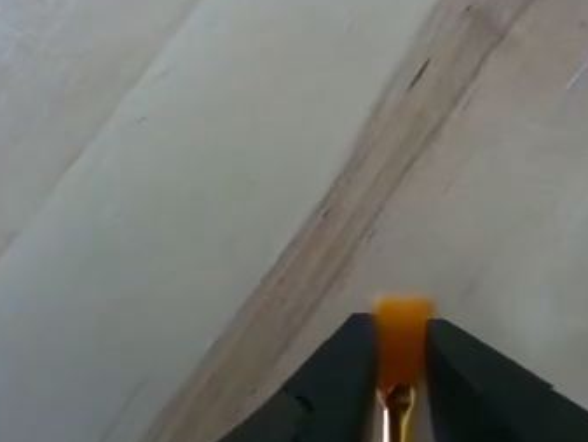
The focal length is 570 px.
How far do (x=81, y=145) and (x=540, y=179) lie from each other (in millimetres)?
91

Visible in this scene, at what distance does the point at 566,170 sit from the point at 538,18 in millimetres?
31

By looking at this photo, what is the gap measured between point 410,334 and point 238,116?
0.054 meters

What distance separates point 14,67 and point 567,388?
0.127 m

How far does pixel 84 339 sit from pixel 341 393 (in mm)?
62

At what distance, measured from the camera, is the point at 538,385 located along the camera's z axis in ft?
0.237

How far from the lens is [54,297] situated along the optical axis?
11.4cm

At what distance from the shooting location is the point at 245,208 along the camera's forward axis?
0.370 ft

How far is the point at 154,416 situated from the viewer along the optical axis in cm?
11.1

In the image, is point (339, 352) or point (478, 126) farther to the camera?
point (478, 126)

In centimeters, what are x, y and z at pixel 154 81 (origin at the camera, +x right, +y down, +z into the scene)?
(-2.7, -2.8, 11.6)

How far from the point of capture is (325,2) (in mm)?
114

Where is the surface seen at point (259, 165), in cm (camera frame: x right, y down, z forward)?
(-0.7, -1.1, 11.3)

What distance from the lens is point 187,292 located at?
0.369ft

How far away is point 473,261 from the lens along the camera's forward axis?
10.8cm

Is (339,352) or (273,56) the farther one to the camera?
(273,56)

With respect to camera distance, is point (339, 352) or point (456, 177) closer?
point (339, 352)

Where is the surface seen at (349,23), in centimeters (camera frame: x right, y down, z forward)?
(1.1, -3.9, 11.4)

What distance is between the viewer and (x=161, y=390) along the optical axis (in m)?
0.111

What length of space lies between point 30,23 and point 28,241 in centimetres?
4.4

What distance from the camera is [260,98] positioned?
0.374 feet
